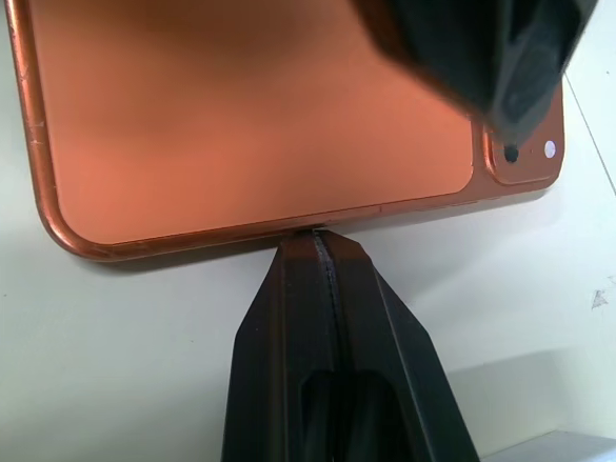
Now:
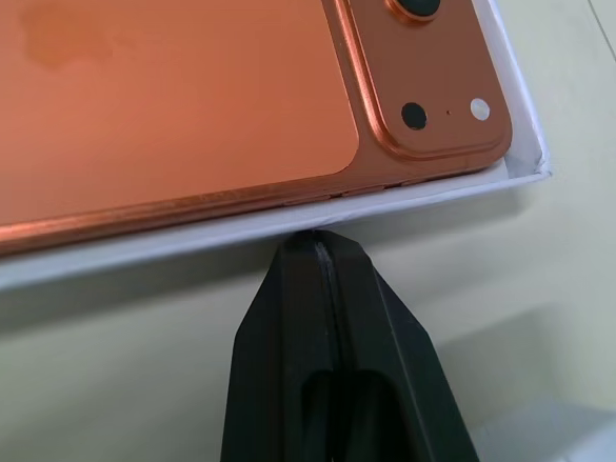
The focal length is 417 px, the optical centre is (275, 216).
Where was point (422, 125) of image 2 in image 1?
moved
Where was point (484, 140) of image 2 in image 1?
moved
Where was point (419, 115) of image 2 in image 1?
moved
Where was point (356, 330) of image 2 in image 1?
on the gripper
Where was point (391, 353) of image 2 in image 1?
on the gripper
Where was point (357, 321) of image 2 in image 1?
on the gripper
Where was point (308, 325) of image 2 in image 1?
on the gripper
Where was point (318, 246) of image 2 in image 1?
on the gripper
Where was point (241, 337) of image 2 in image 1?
on the gripper
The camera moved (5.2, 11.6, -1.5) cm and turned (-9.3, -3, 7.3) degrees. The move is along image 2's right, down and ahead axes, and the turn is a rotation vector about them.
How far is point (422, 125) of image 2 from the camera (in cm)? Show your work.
Match in image 1: it moved, so can't triangulate
Depth ≈ 10.0 cm
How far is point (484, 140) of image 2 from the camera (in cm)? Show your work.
Match in image 1: it moved, so can't triangulate
Depth ≈ 10.4 cm
